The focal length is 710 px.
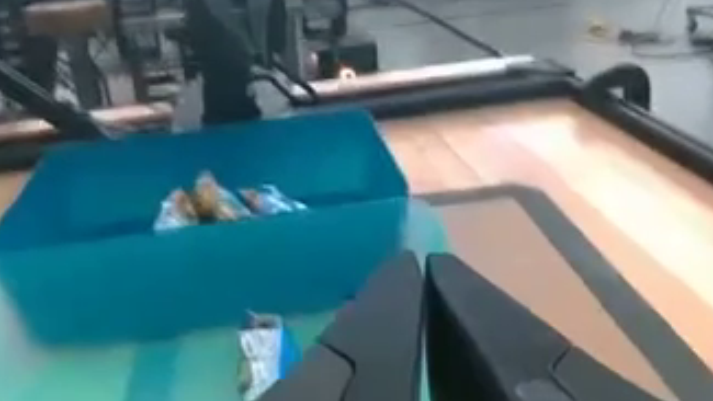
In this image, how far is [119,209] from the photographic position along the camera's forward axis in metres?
0.58

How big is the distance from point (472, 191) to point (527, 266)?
4.95 inches

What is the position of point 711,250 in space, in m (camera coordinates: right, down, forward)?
(0.233, 0.033, 0.460)

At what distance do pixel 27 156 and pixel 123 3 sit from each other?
0.847ft

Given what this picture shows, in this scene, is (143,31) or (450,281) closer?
(450,281)

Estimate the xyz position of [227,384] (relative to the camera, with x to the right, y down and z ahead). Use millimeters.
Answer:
(-70, 99, 381)

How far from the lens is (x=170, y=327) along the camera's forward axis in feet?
1.40

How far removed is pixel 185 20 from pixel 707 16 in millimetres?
4464

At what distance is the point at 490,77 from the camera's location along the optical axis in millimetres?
828

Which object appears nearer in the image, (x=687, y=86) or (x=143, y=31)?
(x=143, y=31)

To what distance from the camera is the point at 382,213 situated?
416 millimetres

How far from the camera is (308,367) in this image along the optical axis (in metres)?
0.07

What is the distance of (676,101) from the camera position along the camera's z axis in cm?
346.6

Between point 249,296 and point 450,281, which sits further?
point 249,296

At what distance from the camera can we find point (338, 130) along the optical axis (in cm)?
58.3

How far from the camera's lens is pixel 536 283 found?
0.45 m

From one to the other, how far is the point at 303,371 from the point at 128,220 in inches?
21.60

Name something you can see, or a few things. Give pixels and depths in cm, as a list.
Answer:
- teal-tray bar (262, 356): 36.3 cm
